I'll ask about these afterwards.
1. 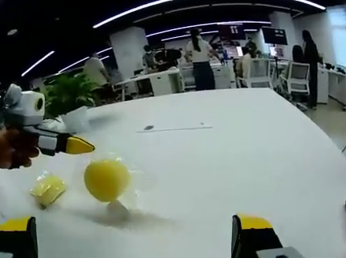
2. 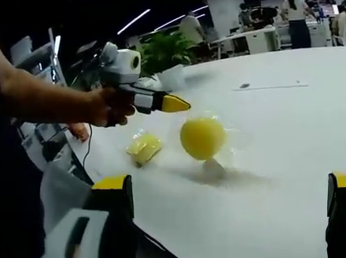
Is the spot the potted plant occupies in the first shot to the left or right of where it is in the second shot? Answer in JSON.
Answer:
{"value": "left"}
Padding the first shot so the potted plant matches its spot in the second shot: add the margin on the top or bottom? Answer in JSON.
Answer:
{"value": "bottom"}
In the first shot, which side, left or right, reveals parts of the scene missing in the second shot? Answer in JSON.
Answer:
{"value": "right"}
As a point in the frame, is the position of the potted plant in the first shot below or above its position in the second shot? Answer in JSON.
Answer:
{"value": "below"}
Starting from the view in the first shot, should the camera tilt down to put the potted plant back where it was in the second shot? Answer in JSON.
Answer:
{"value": "yes"}
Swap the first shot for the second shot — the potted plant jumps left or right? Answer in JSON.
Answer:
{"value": "right"}
